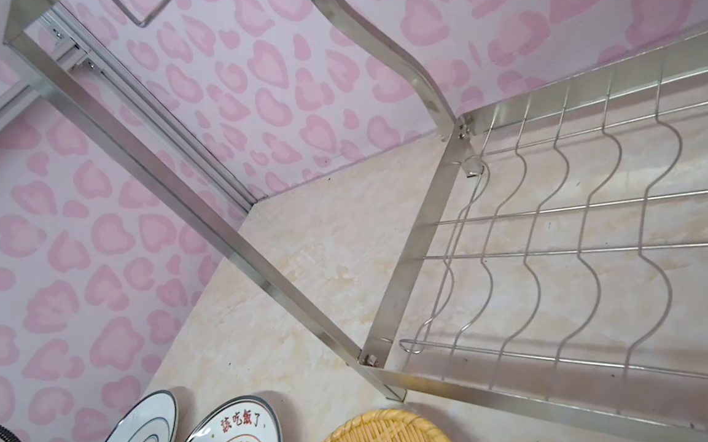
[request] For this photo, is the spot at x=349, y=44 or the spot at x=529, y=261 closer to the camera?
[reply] the spot at x=529, y=261
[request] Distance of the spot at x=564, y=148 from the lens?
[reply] 43.0 cm
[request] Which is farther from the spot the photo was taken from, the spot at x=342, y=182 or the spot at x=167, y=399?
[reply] the spot at x=342, y=182
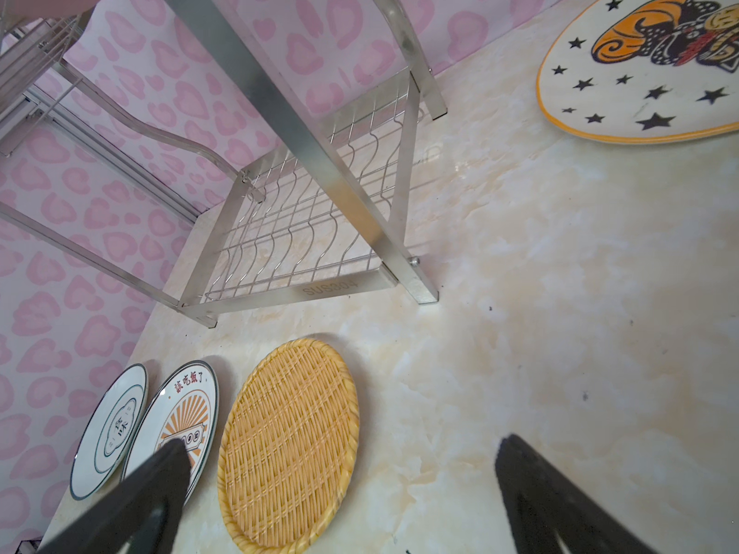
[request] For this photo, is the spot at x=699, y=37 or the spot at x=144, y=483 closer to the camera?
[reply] the spot at x=144, y=483
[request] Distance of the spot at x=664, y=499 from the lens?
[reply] 17.4 cm
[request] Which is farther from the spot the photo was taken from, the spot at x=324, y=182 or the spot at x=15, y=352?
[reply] the spot at x=15, y=352
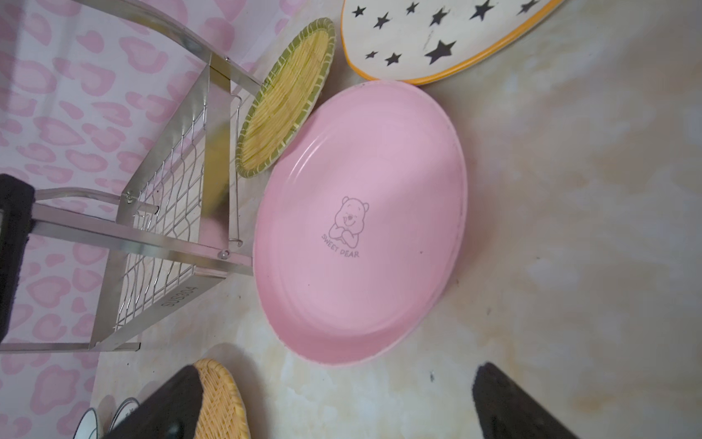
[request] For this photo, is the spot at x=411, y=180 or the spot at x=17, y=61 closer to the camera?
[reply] the spot at x=411, y=180
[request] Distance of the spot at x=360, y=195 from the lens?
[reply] 22.4 cm
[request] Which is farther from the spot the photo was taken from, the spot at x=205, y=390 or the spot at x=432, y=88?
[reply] the spot at x=205, y=390
